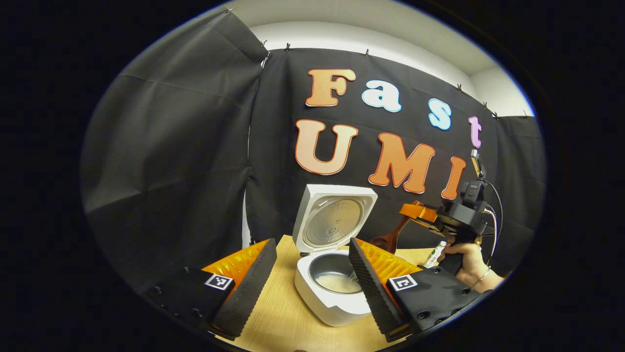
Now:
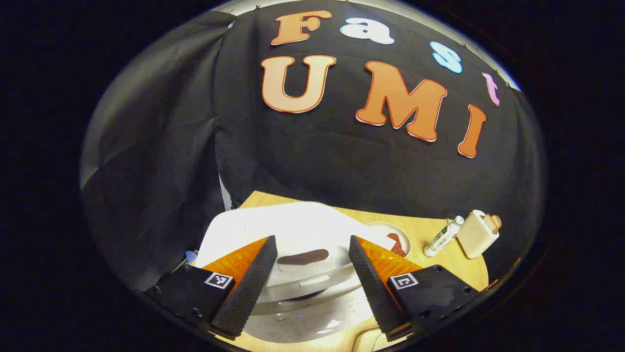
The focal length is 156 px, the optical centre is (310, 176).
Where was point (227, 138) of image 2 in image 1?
[256, 187]
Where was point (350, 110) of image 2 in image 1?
[364, 173]
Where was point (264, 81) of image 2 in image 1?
[298, 143]
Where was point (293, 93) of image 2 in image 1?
[322, 157]
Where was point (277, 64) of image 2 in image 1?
[310, 128]
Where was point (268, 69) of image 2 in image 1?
[302, 131]
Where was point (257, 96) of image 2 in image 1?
[287, 153]
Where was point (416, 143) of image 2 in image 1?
[410, 196]
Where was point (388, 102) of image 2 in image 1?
[392, 167]
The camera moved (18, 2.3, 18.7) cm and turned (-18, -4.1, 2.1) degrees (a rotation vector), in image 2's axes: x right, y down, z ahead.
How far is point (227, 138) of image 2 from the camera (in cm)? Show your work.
Match in image 1: (256, 187)
Lens distortion: too large to triangulate
Estimated depth ≈ 71.4 cm
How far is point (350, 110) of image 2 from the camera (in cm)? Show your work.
Match in image 1: (364, 173)
Lens distortion: too large to triangulate
Estimated depth ≈ 52.9 cm
